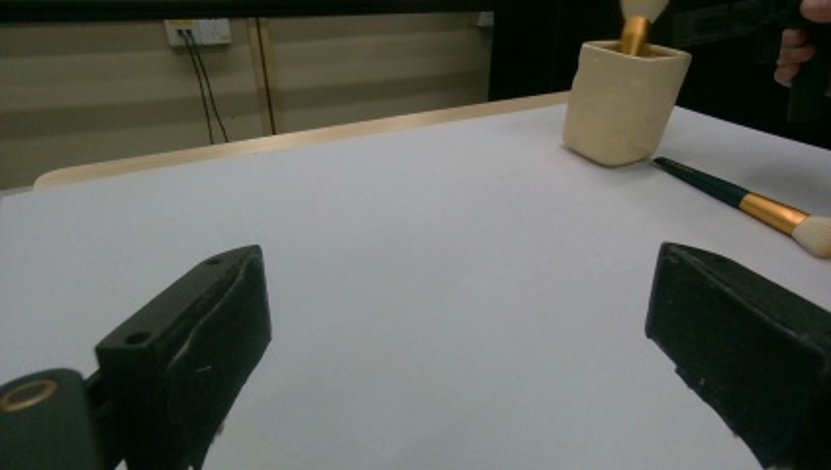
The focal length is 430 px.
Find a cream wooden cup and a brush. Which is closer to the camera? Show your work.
Cream wooden cup: pixel (628, 85), depth ≈ 39.0 cm
Brush: pixel (806, 228), depth ≈ 33.0 cm
Comparison: 33.0 < 39.0
Closer: brush
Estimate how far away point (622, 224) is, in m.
0.350
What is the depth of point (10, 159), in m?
1.167
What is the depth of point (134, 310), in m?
0.250
